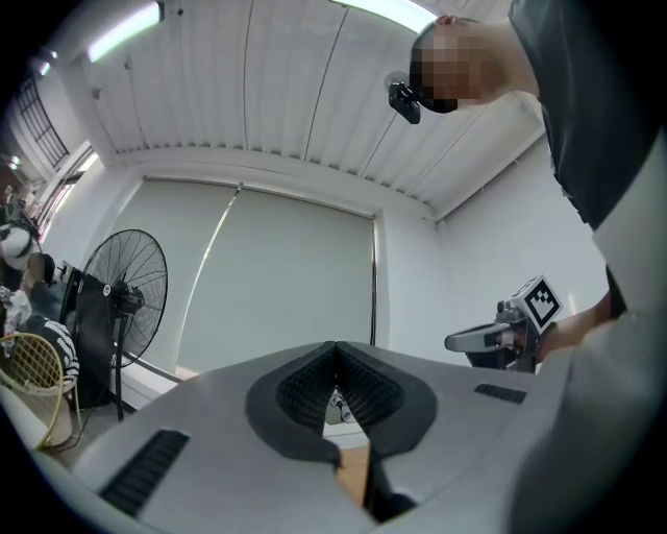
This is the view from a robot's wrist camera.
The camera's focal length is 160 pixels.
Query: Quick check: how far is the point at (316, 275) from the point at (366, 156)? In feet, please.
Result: About 4.6 feet, straight-line.
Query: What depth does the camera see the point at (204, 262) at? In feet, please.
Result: I'd say 3.9 feet.
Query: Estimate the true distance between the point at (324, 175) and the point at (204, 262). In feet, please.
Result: I get 5.1 feet.
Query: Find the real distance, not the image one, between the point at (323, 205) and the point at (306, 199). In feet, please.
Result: roughly 0.7 feet
